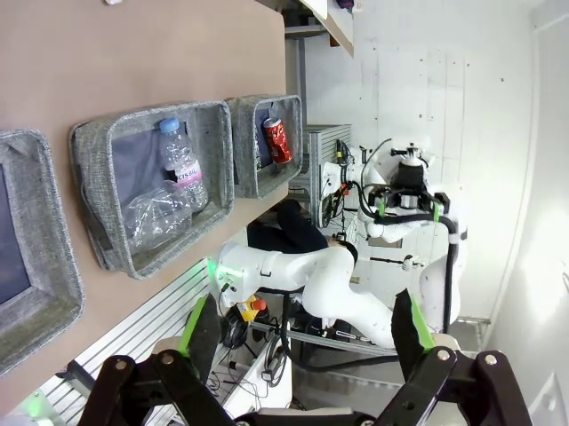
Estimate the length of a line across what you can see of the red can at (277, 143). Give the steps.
Real size ≈ 13.6 cm
Opposite edges: (271, 118), (283, 164)
Size in pixels = √((283 − 271)² + (164 − 118)²) = 48 px
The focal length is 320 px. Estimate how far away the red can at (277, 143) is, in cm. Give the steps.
Distance = focal length × real size / size in pixels = 320 × 13.6 / 48 = 90.7 cm
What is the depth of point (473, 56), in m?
2.62
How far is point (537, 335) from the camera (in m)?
2.25
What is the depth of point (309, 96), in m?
3.55
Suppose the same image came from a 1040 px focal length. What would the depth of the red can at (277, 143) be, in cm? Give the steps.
Distance = focal length × real size / size in pixels = 1040 × 13.6 / 48 = 294.7 cm
